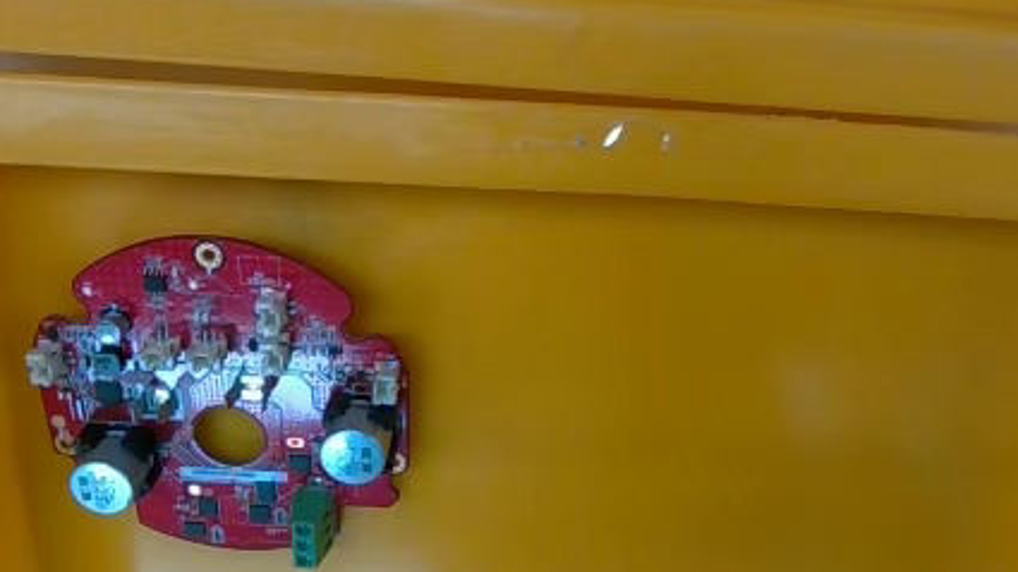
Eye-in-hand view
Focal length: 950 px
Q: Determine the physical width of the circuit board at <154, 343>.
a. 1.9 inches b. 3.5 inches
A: b. 3.5 inches
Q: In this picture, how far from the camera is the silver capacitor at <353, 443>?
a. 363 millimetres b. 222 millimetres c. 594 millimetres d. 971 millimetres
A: b. 222 millimetres
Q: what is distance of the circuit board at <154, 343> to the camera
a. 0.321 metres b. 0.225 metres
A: b. 0.225 metres
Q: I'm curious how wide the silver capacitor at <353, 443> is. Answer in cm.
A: 1.7 centimetres.
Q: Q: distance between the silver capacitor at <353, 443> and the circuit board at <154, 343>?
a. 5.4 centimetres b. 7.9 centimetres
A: a. 5.4 centimetres
